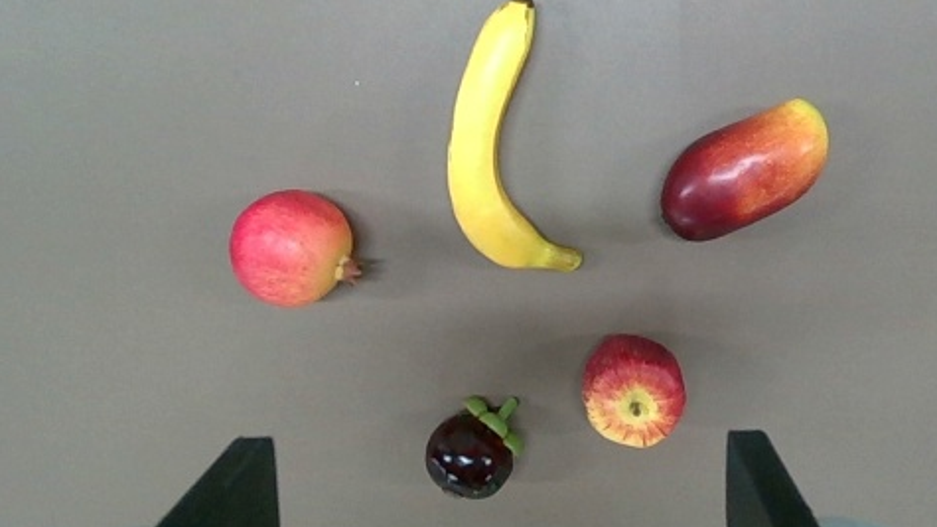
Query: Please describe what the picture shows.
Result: Several separate fruits, including a yellow banana, a red and yellow apple and a dark round fruit with green leaves, lie on a plain grey surface, with two dark gripper fingers at the bottom edge.
Query: Would you mind estimating how wide the apple @ [632, 387] is (centimeters)? A rough figure will do.
Result: The span of the apple @ [632, 387] from edge to edge is 7 cm.
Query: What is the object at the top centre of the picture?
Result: A banana
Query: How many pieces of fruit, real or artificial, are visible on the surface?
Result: Five
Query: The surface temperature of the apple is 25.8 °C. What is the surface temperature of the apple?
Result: 25.8 °C
